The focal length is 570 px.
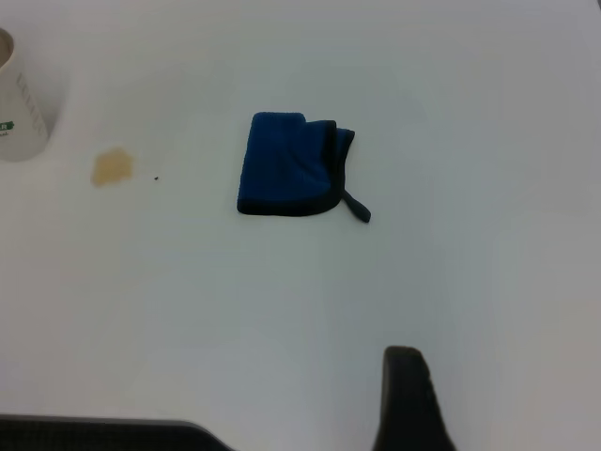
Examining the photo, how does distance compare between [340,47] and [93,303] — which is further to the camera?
[340,47]

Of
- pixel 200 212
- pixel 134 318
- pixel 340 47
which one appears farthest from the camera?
pixel 340 47

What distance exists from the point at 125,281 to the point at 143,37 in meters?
0.340

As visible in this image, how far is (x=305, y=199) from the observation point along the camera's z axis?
556mm

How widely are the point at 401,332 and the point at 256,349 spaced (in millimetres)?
124

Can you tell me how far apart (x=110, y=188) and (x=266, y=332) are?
0.747 feet

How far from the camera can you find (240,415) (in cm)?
45.7

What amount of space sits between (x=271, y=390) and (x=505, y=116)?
0.382 meters

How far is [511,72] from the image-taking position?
2.143ft

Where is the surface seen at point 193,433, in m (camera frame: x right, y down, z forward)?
(-0.080, 0.160, 0.451)

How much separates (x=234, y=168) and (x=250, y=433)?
10.52 inches

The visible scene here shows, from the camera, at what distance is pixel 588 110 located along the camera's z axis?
61.8 centimetres

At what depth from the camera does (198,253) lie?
53.9cm

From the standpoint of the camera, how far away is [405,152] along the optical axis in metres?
0.596

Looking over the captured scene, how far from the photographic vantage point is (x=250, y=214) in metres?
0.560

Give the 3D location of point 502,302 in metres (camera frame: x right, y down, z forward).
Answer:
(0.181, 0.063, 0.501)

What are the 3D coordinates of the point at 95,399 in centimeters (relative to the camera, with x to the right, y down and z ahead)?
(-16.2, 13.8, 46.8)

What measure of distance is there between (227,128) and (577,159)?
0.363m

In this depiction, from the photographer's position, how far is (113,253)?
1.780 ft

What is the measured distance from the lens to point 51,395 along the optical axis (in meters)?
0.471

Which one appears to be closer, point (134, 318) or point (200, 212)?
point (134, 318)

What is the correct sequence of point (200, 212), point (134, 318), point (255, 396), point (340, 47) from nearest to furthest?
point (255, 396) → point (134, 318) → point (200, 212) → point (340, 47)
